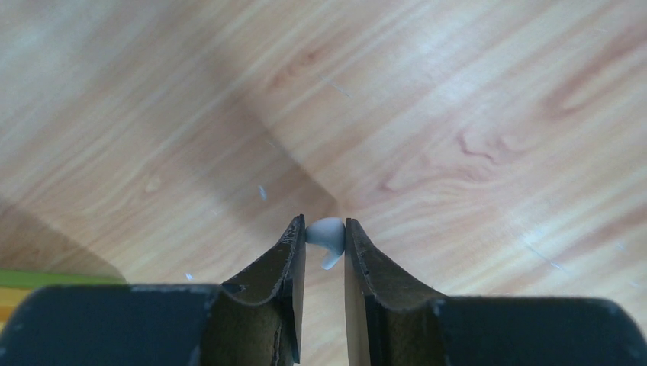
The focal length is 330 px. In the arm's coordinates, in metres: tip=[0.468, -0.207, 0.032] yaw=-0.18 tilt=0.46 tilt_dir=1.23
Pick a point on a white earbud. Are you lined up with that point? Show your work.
White earbud: pixel (326, 237)
Where the gripper would land: (326, 224)
Gap right in the image ~ -0.001 m
Gap up in the image ~ 0.001 m
Image right, in the arm's axes = (cos(yaw), sin(yaw)) = (cos(-0.18), sin(-0.18)) = (0.984, -0.179)
Image up, in the arm's axes = (-sin(yaw), cos(yaw)) = (0.179, 0.984)
Move = gap right * image right + gap up * image up = -0.001 * (0.984, -0.179) + 0.001 * (0.179, 0.984) = (-0.001, 0.001) m
New position = tip + move = (0.468, -0.207) + (-0.001, 0.001) = (0.467, -0.206) m
Distance to move = sqrt((-0.001)**2 + 0.001**2) = 0.001 m
Lined up (within 0.02 m)? 0.001 < 0.02, so yes
